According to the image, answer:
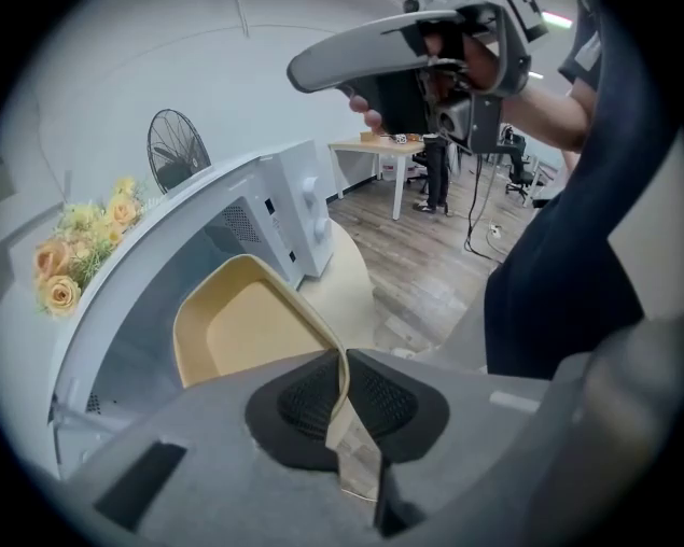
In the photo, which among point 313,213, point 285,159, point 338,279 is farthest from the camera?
point 338,279

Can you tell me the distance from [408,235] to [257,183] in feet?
5.36

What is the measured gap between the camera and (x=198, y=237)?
0.979 ft

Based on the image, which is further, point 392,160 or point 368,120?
point 392,160

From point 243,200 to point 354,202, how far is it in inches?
83.08

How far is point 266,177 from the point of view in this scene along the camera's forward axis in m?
0.18

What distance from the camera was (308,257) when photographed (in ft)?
0.99

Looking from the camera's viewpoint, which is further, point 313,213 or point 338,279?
point 338,279

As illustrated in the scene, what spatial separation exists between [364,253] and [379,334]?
2.458 feet

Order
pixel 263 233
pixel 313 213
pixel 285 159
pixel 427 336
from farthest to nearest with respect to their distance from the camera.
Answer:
pixel 427 336, pixel 313 213, pixel 263 233, pixel 285 159

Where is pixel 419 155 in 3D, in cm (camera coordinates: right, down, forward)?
(114.5, -173.3, 193.6)

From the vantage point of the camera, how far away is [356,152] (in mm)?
1972

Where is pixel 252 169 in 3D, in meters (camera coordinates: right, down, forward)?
(-0.112, -0.130, 0.166)

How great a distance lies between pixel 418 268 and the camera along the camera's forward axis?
1.31 metres

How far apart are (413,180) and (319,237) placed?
2.89 m

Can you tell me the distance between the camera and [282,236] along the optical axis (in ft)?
0.84

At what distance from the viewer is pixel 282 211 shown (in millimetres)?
227

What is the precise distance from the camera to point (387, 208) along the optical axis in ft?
6.30

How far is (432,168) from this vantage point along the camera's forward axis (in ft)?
4.65

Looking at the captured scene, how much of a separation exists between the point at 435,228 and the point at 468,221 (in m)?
0.54

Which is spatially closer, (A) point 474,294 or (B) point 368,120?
(B) point 368,120

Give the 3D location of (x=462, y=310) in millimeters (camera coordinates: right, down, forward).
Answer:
(897, 281, 1036)

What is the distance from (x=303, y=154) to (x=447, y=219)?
6.723 feet
